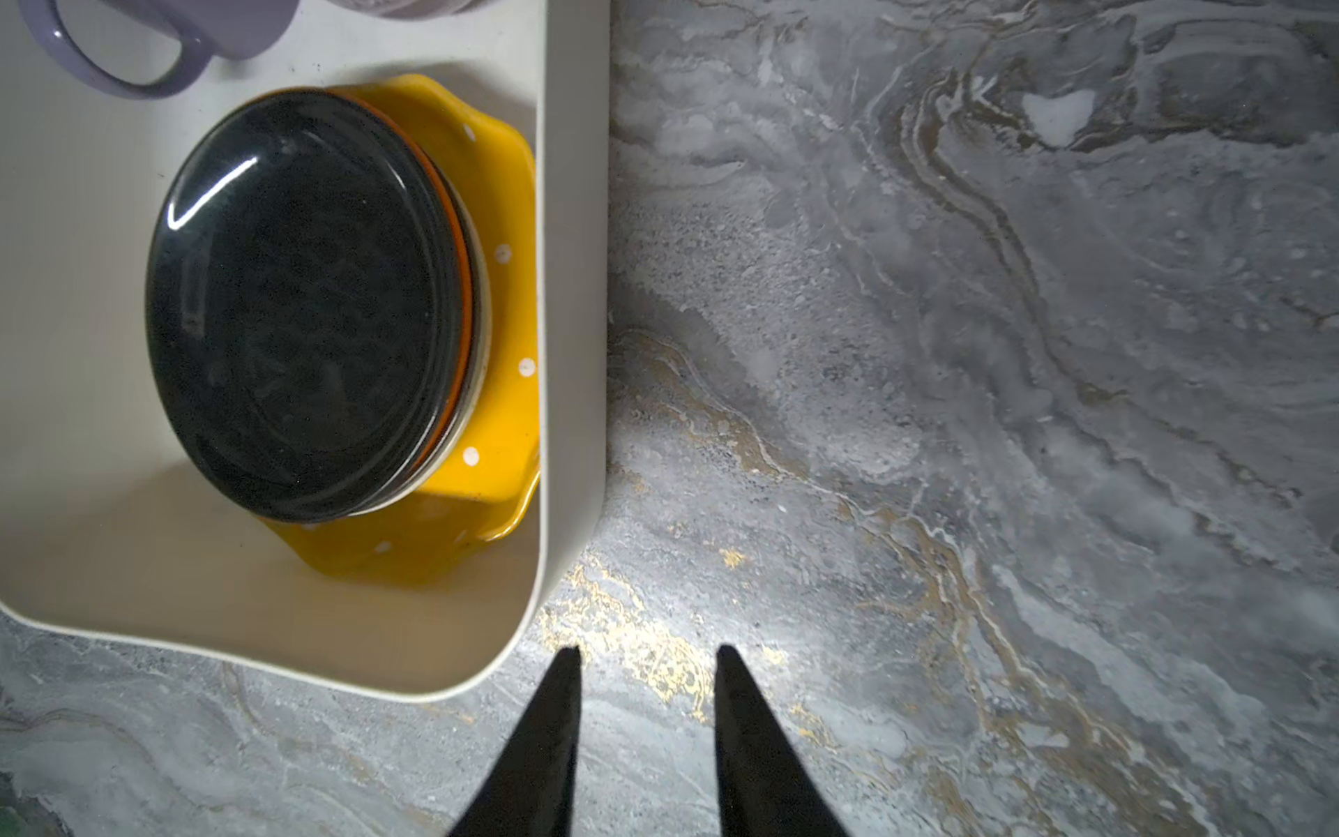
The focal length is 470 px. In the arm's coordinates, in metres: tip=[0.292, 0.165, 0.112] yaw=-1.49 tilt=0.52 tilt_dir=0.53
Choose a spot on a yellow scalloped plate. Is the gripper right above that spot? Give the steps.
Yellow scalloped plate: pixel (397, 545)
Spot straight below the gripper: (701, 535)
Error right in the picture ≈ -0.131 m
Error up in the picture ≈ -0.005 m
Picture right, in the arm's axes = (cos(yaw), sin(yaw)) = (cos(-1.49), sin(-1.49)) = (0.081, -0.997)
Picture up, in the arm's axes = (-sin(yaw), cos(yaw)) = (0.997, 0.081)
Move = error right × picture right + error up × picture up = -0.131 × (0.081, -0.997) + (-0.005) × (0.997, 0.081) = (-0.016, 0.130) m
Goal = tip + move = (0.292, 0.165) + (-0.016, 0.130) = (0.276, 0.295) m
Distance to move = √((-0.016)² + 0.130²) = 0.131 m
Lined up (within 0.02 m)? 0.131 ≥ 0.02, so no
